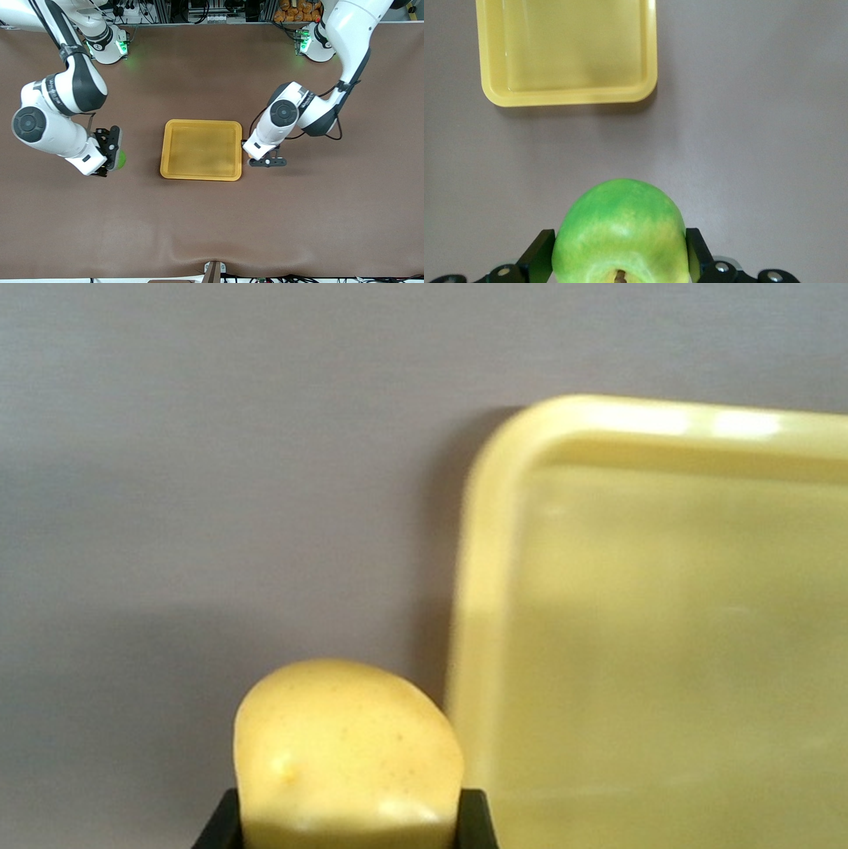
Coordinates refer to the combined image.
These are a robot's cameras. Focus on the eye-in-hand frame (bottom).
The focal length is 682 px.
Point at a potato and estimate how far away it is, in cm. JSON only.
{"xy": [345, 774], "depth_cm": 14.1}
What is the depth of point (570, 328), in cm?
24.7
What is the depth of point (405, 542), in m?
0.262
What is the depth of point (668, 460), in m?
0.253
